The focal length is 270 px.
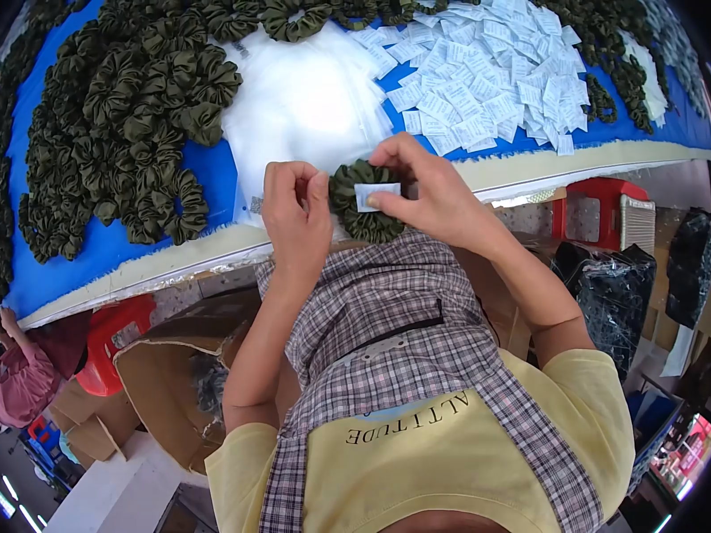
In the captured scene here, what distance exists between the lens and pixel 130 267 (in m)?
0.34

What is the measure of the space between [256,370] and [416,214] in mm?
256

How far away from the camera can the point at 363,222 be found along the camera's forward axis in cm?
31.0

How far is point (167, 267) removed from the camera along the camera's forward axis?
33.3 centimetres

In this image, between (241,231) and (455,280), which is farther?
(455,280)

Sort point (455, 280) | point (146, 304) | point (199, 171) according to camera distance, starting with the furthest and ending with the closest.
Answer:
point (146, 304) > point (455, 280) > point (199, 171)

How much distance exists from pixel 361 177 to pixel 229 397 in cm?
32.1

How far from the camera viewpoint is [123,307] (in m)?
0.81

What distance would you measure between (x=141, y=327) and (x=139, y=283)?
92.7 cm

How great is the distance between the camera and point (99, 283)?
341 mm

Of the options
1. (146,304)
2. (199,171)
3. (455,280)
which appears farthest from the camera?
(146,304)

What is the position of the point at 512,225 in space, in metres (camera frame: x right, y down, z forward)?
(0.705, -0.178, 1.068)

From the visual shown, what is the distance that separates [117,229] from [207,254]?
0.559ft

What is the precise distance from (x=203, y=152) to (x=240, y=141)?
0.07m

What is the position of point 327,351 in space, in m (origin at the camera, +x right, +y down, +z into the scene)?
(-0.045, 0.136, 0.423)

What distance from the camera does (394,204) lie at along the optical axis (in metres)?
0.26

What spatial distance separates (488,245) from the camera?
0.24 metres

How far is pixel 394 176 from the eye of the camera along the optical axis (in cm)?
28.1

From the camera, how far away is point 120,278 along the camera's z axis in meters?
0.34

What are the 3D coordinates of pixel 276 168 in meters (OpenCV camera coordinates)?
(-0.078, -0.097, 0.250)

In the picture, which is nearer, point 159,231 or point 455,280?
point 159,231

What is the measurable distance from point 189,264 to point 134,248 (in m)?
0.11
